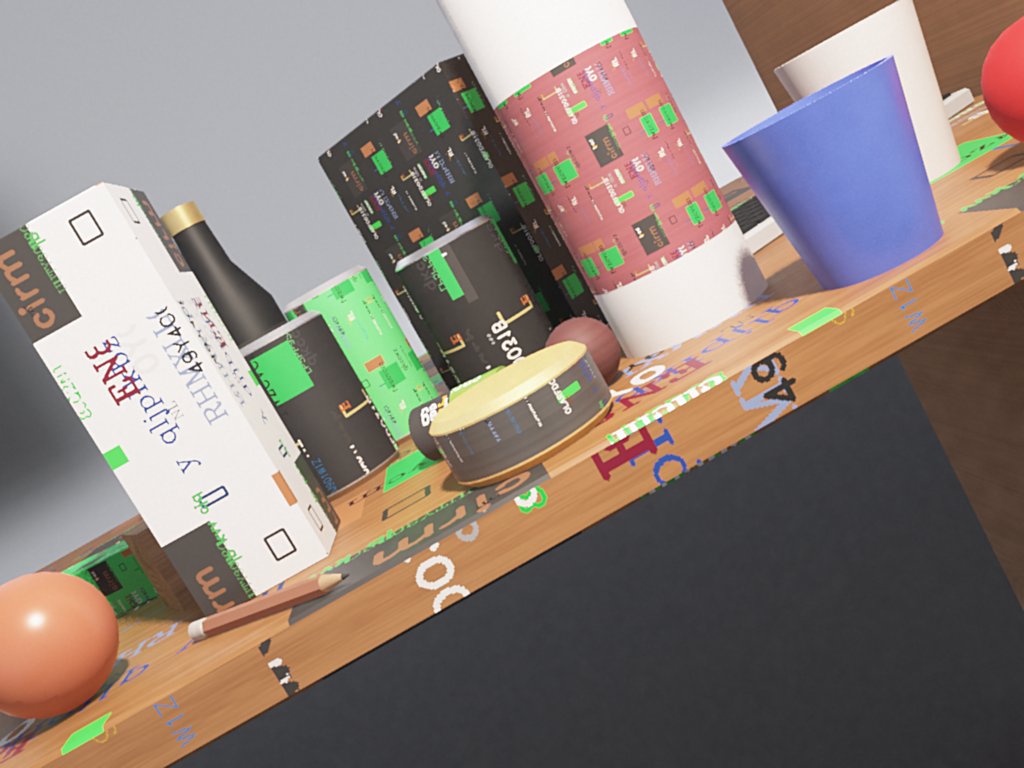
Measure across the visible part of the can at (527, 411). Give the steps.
Real size: about 8.1 cm
Opposite edges: (444, 458), (599, 372)
Apparent size = sqrt((599 - 444)^2 + (458 - 372)^2) = 177 px
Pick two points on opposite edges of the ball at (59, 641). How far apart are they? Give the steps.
Real size: about 6.3 cm
Opposite edges: (59, 573), (59, 714)
Apparent size = 714 - 573 = 141 px
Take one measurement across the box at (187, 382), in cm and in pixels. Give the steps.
Real size: about 8.7 cm
Opposite edges: (94, 439), (239, 352)
Apparent size = sqrt((239 - 94)^2 + (439 - 352)^2) = 169 px
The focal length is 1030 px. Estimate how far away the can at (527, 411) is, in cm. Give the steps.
Distance = focal length * real size / apparent size = 1030 * 8.1 / 177 = 47.1 cm
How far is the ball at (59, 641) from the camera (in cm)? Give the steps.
Distance = focal length * real size / apparent size = 1030 * 6.3 / 141 = 46.0 cm
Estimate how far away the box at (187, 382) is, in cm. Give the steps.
Distance = focal length * real size / apparent size = 1030 * 8.7 / 169 = 53.0 cm
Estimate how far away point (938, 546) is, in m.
2.049
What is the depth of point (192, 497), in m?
0.498
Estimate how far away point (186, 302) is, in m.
0.505
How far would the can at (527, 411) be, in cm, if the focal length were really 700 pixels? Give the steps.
Distance = focal length * real size / apparent size = 700 * 8.1 / 177 = 32.0 cm
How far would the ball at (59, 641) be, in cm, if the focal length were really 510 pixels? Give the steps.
Distance = focal length * real size / apparent size = 510 * 6.3 / 141 = 22.8 cm
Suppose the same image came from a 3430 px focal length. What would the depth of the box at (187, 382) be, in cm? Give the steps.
Distance = focal length * real size / apparent size = 3430 * 8.7 / 169 = 176.6 cm
